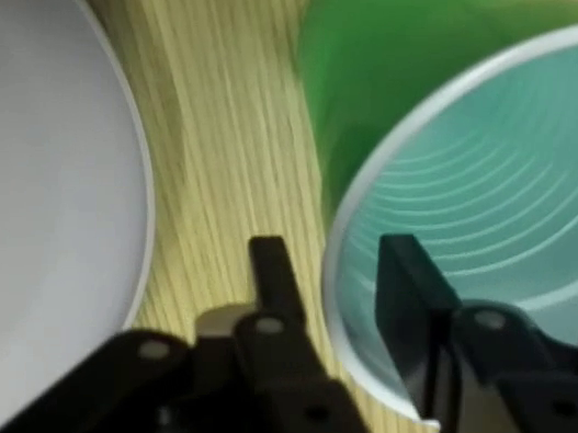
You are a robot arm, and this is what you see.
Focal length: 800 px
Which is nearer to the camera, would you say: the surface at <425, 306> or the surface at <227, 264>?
The surface at <425, 306>
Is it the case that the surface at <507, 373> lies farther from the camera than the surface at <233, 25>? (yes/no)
No
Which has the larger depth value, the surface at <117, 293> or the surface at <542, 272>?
The surface at <117, 293>
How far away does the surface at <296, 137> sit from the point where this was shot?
Approximately 26.8cm
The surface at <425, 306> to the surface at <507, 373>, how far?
Approximately 3.1cm
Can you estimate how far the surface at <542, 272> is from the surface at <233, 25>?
Approximately 11.2cm
